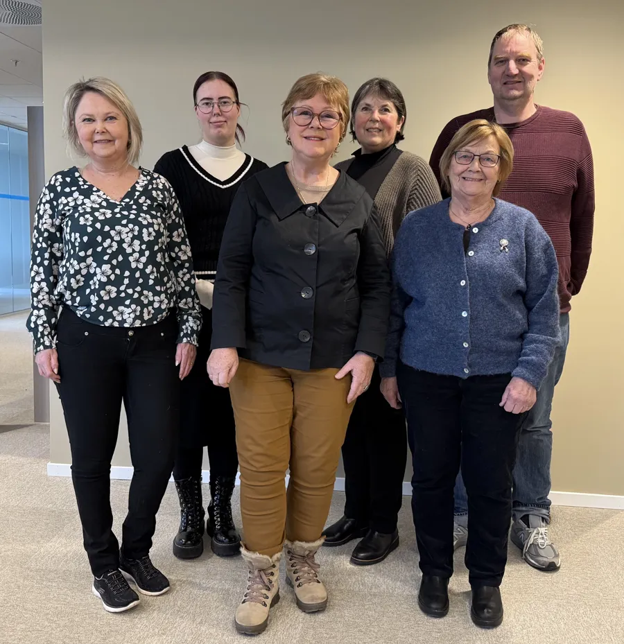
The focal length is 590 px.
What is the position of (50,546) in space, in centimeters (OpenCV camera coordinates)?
(-102, 88, 230)

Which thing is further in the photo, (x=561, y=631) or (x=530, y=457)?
(x=530, y=457)

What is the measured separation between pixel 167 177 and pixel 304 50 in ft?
3.56

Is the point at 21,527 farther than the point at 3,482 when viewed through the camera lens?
No

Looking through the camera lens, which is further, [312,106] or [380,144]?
[380,144]

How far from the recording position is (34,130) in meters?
3.29

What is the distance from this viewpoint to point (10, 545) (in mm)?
2305

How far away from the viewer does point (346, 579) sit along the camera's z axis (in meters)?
2.12

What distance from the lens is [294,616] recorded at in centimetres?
189

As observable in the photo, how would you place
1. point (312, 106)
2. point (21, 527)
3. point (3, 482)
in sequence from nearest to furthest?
point (312, 106) → point (21, 527) → point (3, 482)

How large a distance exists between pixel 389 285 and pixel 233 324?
20.3 inches

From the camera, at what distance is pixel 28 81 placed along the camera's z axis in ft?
20.4

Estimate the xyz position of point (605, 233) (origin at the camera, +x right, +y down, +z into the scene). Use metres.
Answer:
(1.32, -0.40, 2.64)

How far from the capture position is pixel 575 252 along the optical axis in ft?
7.55

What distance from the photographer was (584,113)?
8.54 feet

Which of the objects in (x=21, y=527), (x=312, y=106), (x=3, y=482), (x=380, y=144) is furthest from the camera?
(x=3, y=482)

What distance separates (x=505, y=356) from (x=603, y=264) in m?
1.23

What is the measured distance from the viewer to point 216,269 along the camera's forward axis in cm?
195

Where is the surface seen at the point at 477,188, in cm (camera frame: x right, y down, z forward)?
(49, -39, 173)

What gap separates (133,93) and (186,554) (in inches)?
82.5

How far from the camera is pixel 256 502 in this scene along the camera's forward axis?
71.5 inches

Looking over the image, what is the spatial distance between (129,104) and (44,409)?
8.30ft

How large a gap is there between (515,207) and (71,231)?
4.38 ft
